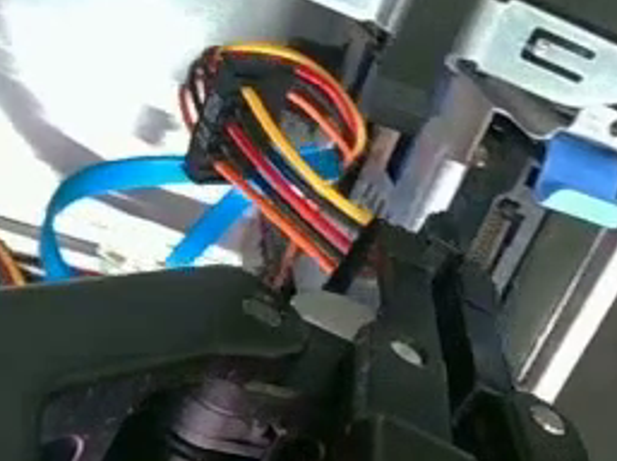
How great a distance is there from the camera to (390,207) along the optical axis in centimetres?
21.0

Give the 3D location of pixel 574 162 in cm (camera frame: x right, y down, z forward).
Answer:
(4.9, -1.2, 17.5)

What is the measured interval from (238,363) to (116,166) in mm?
105

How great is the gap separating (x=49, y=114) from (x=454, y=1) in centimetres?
20.0

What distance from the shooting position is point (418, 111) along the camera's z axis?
0.154 meters

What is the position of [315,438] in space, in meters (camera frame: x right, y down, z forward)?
(0.001, 0.025, 0.114)

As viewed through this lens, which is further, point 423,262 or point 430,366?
point 423,262

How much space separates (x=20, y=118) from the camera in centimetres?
31.8

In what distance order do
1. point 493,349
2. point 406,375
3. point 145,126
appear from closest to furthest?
1. point 406,375
2. point 493,349
3. point 145,126

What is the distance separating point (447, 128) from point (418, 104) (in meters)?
0.044

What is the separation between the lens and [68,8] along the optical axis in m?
0.306

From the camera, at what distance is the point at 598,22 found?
0.150 metres

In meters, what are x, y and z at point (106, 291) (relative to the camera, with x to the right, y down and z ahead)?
(-0.021, 0.007, 0.101)

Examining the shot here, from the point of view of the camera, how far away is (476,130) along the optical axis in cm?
18.3

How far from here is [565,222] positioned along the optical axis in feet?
0.602

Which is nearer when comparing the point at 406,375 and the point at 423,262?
the point at 406,375

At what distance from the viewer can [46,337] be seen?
0.294 ft

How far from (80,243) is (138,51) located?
0.235 feet

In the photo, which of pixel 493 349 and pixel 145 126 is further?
pixel 145 126

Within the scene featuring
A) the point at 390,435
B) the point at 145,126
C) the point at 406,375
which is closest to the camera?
the point at 390,435

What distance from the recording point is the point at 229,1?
0.312 m

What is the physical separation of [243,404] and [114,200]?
236 mm
